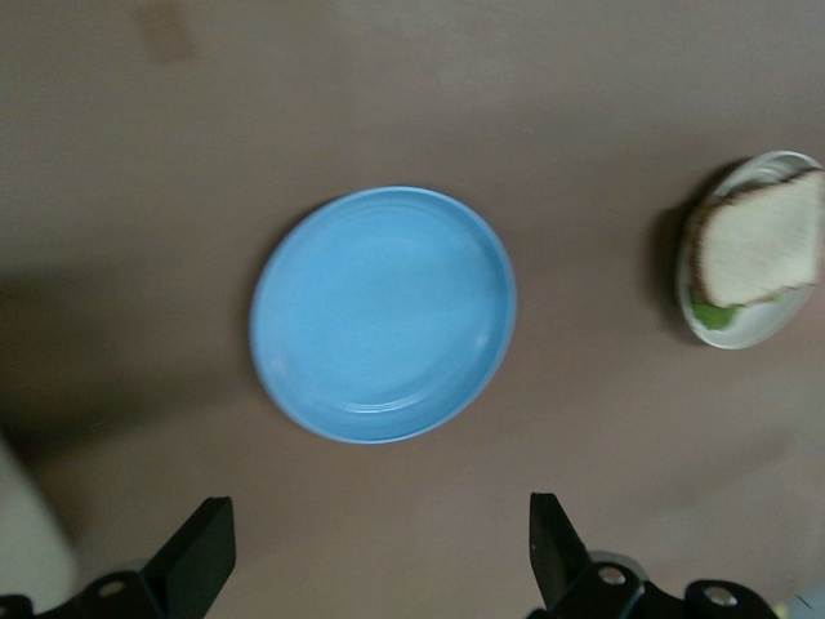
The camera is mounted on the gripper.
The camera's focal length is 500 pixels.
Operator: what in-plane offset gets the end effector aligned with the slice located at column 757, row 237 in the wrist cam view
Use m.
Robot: right 0.313, then up 0.106
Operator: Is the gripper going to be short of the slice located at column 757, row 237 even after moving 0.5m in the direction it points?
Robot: no
